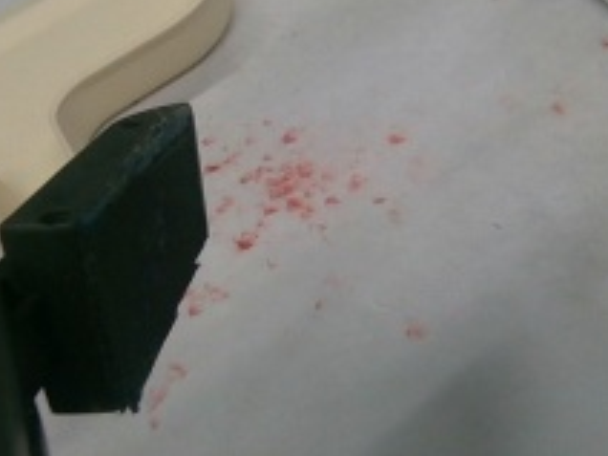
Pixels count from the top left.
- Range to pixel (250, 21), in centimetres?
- Looks like 22.3 cm.
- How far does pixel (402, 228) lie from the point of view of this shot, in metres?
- The camera is 0.158 m from pixel (402, 228).
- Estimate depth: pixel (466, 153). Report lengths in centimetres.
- 16.4 cm, roughly.
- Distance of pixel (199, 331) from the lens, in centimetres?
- Close to 15.9 cm.
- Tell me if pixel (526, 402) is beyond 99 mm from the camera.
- Yep.
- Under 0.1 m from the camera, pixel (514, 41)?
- Nope.
